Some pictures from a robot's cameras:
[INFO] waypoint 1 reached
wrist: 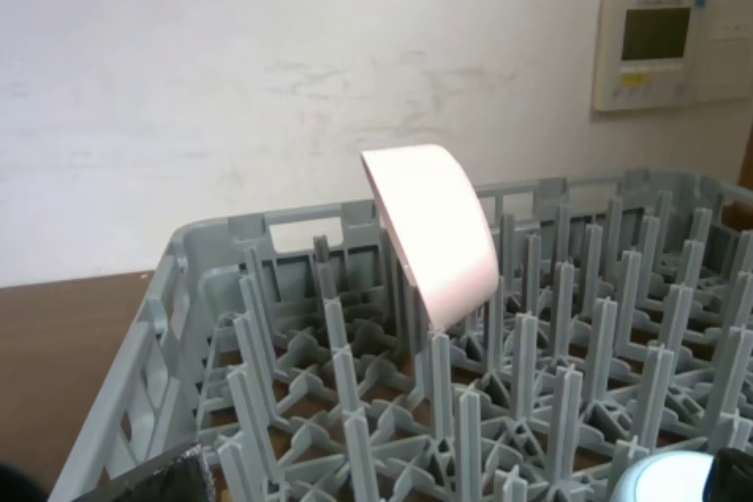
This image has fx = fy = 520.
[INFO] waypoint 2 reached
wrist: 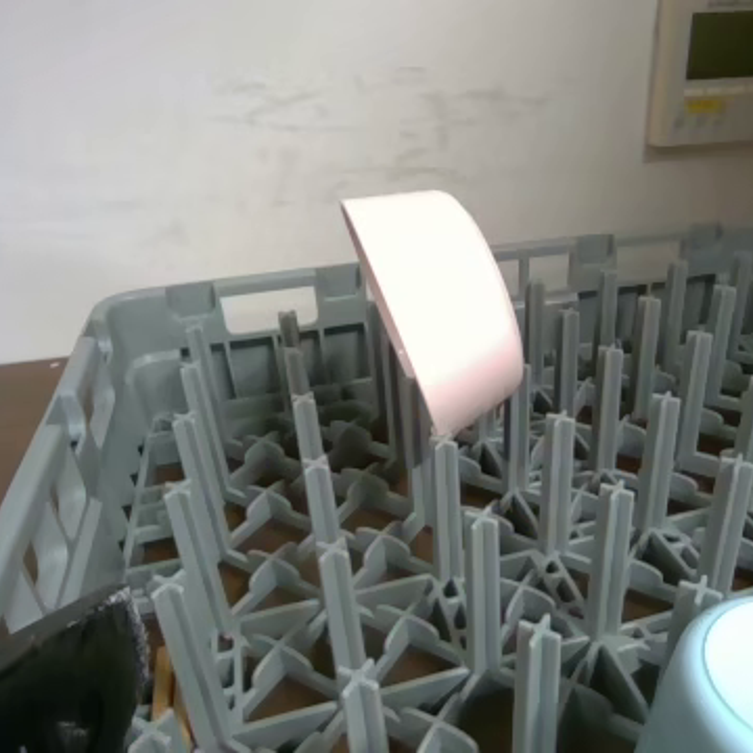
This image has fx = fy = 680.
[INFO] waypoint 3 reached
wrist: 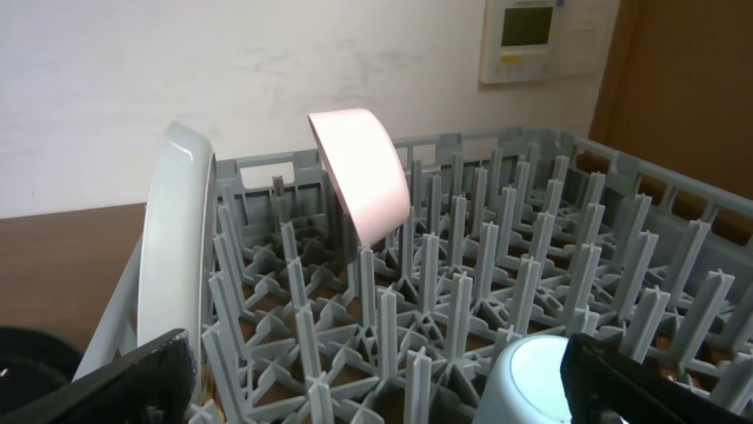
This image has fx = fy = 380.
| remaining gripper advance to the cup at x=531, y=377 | 5.4 cm |
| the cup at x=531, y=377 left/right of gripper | Right |
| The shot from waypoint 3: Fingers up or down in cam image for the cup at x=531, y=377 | Down |
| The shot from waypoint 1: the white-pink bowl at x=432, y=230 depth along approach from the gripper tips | 18.4 cm |
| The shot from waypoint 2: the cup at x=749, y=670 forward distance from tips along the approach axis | 5.3 cm |
